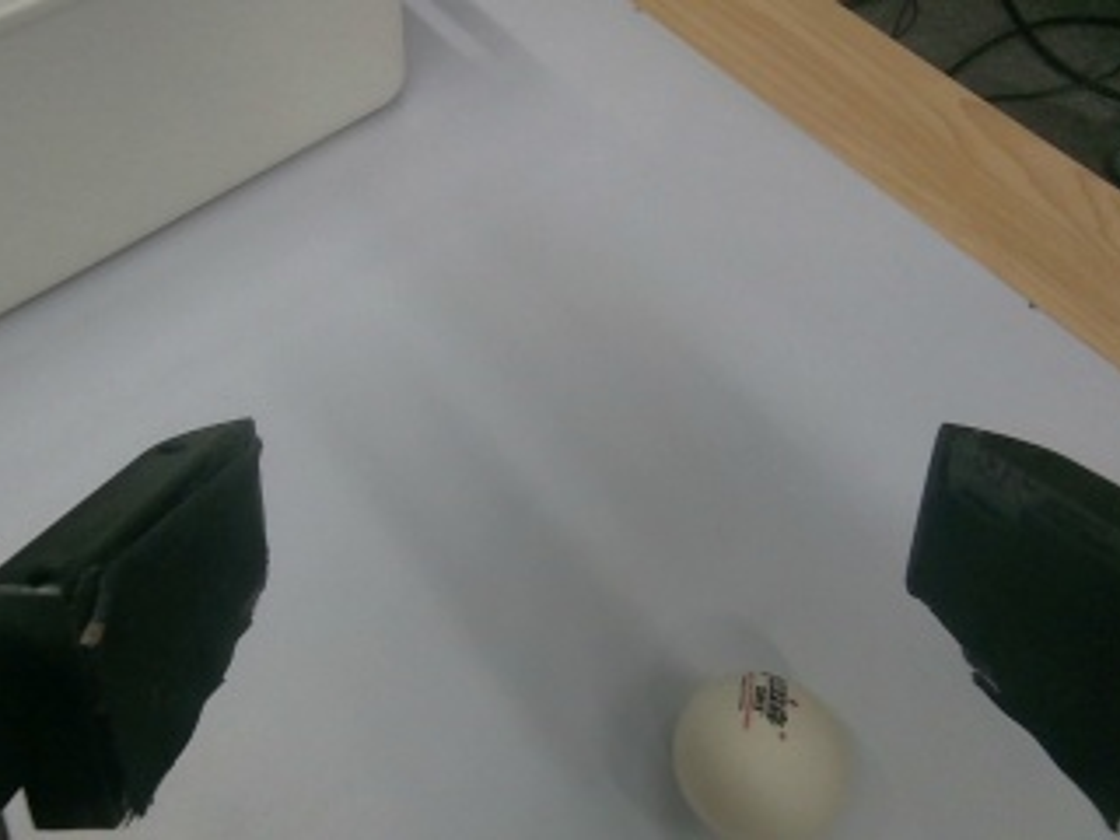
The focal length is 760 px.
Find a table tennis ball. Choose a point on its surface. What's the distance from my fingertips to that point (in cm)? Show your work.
Where the fingertips would meet: pixel (570, 463), depth ~ 11.2 cm
Table tennis ball: pixel (761, 750), depth ~ 17.1 cm
Ahead = object depth - fingertip depth = 17.1 - 11.2 = 5.9 cm
Right of the fingertips ~ 4.8 cm
Down from the fingertips ~ 6.8 cm
Straight-line distance = sqrt(ahead**2 + right**2 + down**2) = sqrt(5.9**2 + 4.8**2 + 6.8**2) = 10.2 cm
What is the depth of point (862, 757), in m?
0.206
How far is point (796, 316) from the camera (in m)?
0.266
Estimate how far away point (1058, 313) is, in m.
0.284
